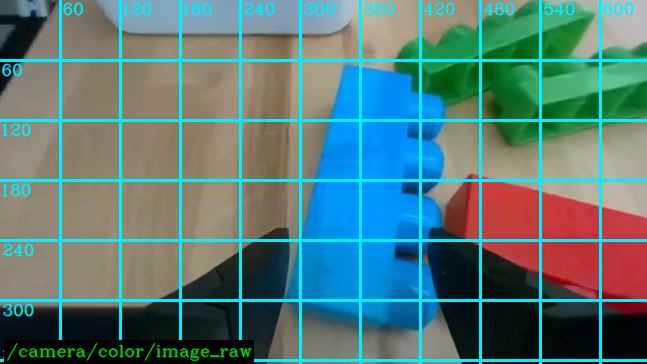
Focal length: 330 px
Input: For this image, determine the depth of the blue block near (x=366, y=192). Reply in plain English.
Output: Around 142mm.
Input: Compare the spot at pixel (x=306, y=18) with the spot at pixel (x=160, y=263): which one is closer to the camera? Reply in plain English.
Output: The spot at pixel (x=160, y=263).
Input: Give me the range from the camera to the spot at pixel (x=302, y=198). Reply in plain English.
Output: It's 177mm away.
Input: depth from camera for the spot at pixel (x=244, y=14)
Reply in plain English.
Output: It's 220mm away.
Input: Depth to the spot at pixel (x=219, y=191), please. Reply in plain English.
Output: 180mm, roughly.
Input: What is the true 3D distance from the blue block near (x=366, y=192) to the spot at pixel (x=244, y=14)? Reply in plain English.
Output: It's about 157mm.
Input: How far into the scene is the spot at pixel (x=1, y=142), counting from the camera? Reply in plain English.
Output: The camera is 196mm from the spot at pixel (x=1, y=142).
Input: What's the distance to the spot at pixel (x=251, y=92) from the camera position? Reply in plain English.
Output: Depth: 214mm.
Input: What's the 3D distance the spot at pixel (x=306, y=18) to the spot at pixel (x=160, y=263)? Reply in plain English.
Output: Looks like 177mm.
